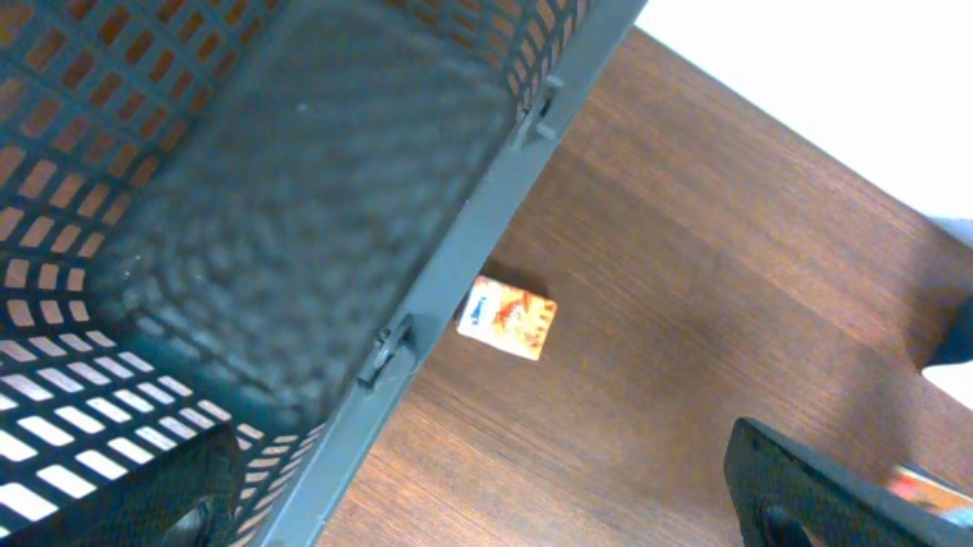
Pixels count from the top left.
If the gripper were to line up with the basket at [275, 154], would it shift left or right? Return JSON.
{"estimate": "left"}
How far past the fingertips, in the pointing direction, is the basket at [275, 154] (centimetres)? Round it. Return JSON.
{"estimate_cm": 36}
